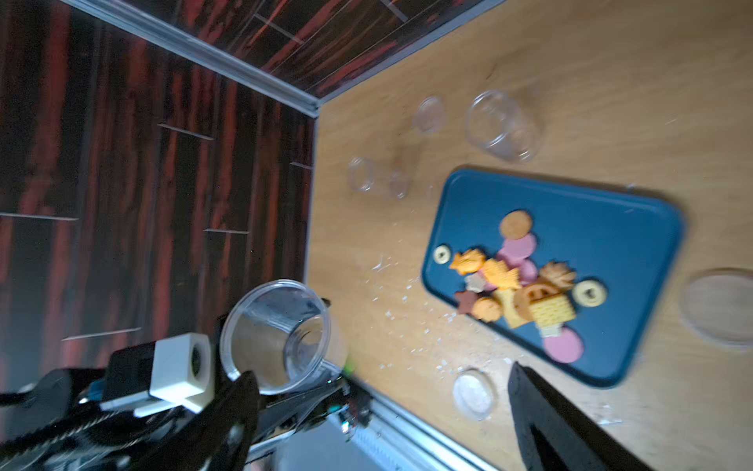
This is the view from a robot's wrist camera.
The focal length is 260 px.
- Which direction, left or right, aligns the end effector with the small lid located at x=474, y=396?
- Right.
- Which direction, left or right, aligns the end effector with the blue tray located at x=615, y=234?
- Right.
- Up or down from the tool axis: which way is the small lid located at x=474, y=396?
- Down.
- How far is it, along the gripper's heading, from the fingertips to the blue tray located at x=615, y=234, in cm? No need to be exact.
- 23cm.
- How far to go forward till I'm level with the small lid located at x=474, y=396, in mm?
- 212mm.
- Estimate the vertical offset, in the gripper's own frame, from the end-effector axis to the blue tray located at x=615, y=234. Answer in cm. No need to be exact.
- Down: 6cm.
